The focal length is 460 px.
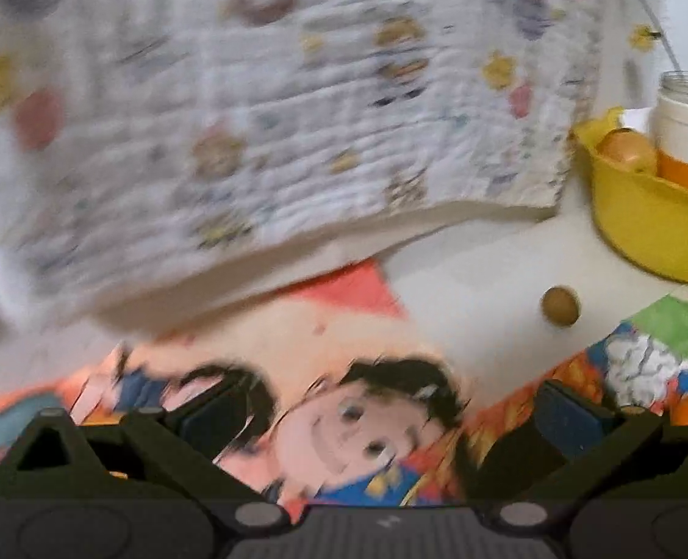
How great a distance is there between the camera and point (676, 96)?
0.25 metres

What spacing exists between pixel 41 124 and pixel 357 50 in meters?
0.18

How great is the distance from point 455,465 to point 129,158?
9.17 inches

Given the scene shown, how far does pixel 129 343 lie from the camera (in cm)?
30.4

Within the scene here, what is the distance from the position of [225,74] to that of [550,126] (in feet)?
0.81

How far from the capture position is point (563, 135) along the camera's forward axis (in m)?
0.33

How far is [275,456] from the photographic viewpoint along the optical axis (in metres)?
0.24

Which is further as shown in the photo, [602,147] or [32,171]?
[602,147]

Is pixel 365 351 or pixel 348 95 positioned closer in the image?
pixel 348 95

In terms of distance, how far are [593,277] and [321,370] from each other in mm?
232

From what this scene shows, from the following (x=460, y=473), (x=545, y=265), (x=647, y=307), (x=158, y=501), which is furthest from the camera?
(x=545, y=265)

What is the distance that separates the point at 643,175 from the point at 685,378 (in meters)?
0.14

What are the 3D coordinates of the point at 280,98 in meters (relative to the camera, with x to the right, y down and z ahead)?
(-0.037, -0.101, 0.238)

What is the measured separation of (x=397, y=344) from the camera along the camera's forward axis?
0.30 m

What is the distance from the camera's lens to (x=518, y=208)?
0.39 m

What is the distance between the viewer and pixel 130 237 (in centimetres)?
21.7

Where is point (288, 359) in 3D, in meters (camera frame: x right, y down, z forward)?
(-0.038, 0.054, 0.304)

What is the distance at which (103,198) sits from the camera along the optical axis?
0.658ft

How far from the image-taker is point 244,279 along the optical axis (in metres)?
0.30

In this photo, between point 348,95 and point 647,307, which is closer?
point 348,95

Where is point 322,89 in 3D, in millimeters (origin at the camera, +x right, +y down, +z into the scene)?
(-14, -110, 246)

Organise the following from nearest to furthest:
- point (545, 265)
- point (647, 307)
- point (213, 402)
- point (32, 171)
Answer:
point (213, 402)
point (32, 171)
point (647, 307)
point (545, 265)

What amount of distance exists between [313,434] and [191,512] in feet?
0.67
